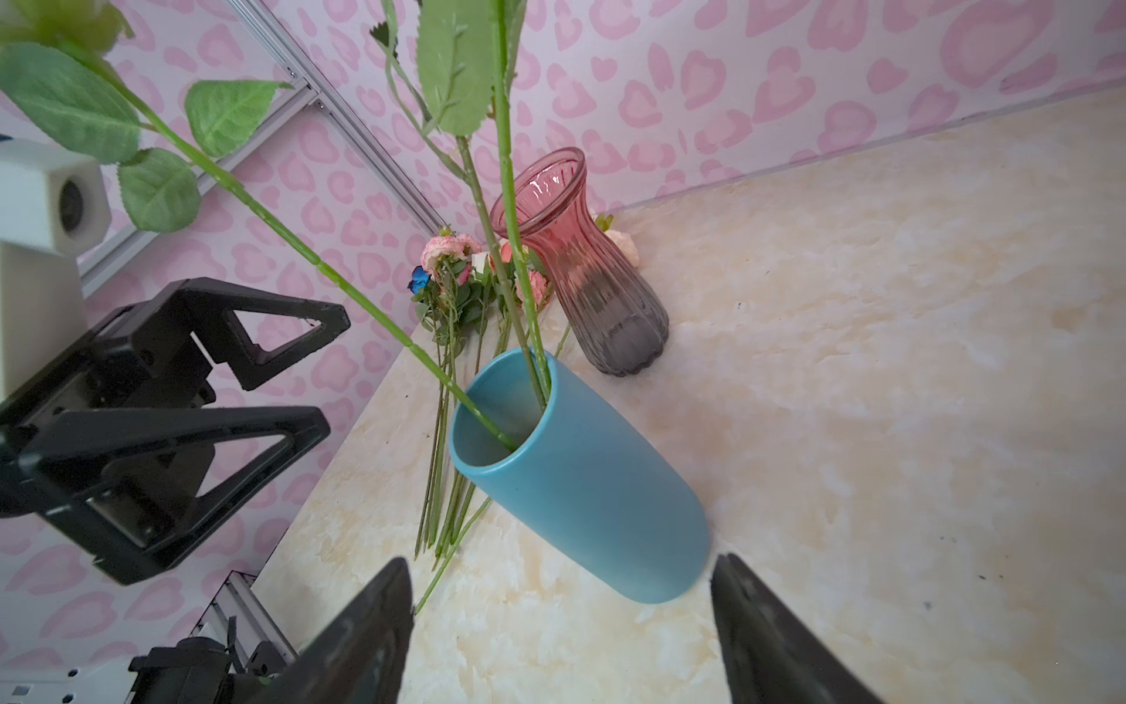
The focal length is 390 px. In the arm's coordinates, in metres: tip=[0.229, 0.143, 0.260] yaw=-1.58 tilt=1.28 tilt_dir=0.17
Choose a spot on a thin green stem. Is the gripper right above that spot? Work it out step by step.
Thin green stem: pixel (502, 111)
Going straight down, the gripper lands at: (763, 686)
Offset right in the picture ≈ 0.016 m (measured parallel to the ground, though from here the point appears left of the landing spot)
Offset up in the picture ≈ 0.122 m
Picture right, in the arm's axes = (cos(yaw), sin(yaw)) = (cos(-1.58), sin(-1.58)) = (-0.009, -1.000)
Picture up, in the arm's axes = (-sin(yaw), cos(yaw)) = (1.000, -0.009)
Move = offset right × picture right + offset up × picture up = 0.016 × (-0.009, -1.000) + 0.122 × (1.000, -0.009) = (0.122, -0.017) m
Goal = tip + move = (0.229, 0.143) + (0.122, -0.017) = (0.351, 0.126) m
Distance to move = √(0.122² + (-0.017)²) = 0.123 m
Lined up (within 0.02 m)? 0.123 ≥ 0.02, so no
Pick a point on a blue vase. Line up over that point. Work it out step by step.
Blue vase: pixel (588, 485)
Going straight down, the gripper lands at: (763, 686)
Offset right in the picture ≈ -0.031 m
Offset up in the picture ≈ 0.065 m
Picture right, in the arm's axes = (cos(yaw), sin(yaw)) = (cos(-1.58), sin(-1.58)) = (-0.009, -1.000)
Picture up, in the arm's axes = (-sin(yaw), cos(yaw)) = (1.000, -0.009)
Move = offset right × picture right + offset up × picture up = -0.031 × (-0.009, -1.000) + 0.065 × (1.000, -0.009) = (0.065, 0.030) m
Goal = tip + move = (0.229, 0.143) + (0.065, 0.030) = (0.294, 0.173) m
Distance to move = √(0.065² + 0.030²) = 0.072 m
Lined up before the move (within 0.02 m)? 0.072 ≥ 0.02, so no
